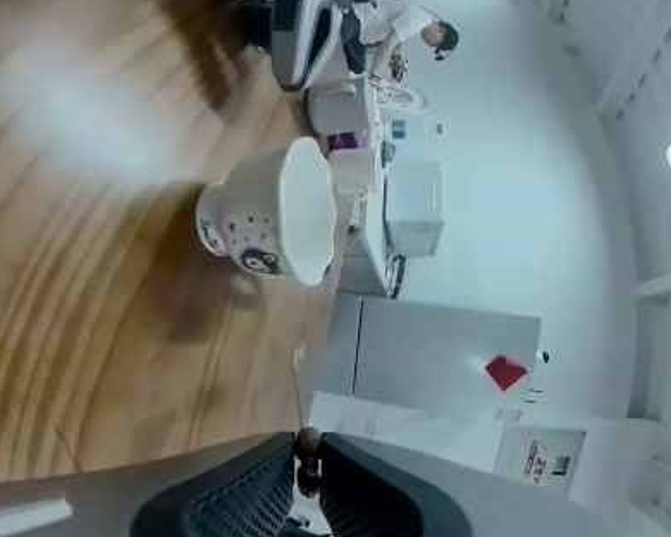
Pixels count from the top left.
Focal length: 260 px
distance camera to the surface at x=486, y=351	102.0 centimetres.
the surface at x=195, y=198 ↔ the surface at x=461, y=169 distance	207.7 centimetres.
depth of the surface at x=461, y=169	184.5 centimetres.
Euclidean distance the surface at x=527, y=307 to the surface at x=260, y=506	192.1 centimetres.
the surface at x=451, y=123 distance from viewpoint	197.6 centimetres.
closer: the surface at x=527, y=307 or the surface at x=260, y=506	The surface at x=260, y=506.
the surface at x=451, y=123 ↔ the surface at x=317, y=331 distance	222.7 centimetres.
